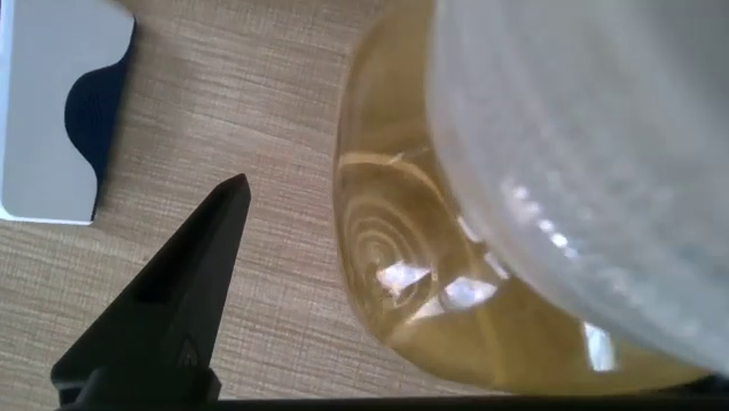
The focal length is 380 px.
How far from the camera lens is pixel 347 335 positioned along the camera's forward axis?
0.640 feet

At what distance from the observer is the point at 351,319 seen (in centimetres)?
19.5

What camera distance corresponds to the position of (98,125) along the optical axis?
17.3 cm

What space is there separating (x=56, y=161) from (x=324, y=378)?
0.159 metres

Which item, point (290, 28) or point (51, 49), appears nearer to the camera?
point (51, 49)

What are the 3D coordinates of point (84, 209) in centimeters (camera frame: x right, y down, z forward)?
(-13.4, 0.2, 17.7)

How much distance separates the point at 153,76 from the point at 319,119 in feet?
0.298

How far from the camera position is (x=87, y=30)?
0.514 feet

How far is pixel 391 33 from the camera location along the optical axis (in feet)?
0.620

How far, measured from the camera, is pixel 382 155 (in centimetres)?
18.5

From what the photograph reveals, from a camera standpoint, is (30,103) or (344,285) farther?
(344,285)

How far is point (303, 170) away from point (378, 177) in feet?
0.133

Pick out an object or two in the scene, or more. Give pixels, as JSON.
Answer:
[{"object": "bottle", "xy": [456, 286]}]

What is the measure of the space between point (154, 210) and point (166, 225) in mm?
10

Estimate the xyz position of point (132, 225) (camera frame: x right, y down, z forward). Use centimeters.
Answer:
(-12.3, 1.1, 19.6)

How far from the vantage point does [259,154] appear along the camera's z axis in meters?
0.196

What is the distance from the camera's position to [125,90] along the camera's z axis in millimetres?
194

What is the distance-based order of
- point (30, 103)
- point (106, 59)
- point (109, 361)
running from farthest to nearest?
point (106, 59) → point (30, 103) → point (109, 361)
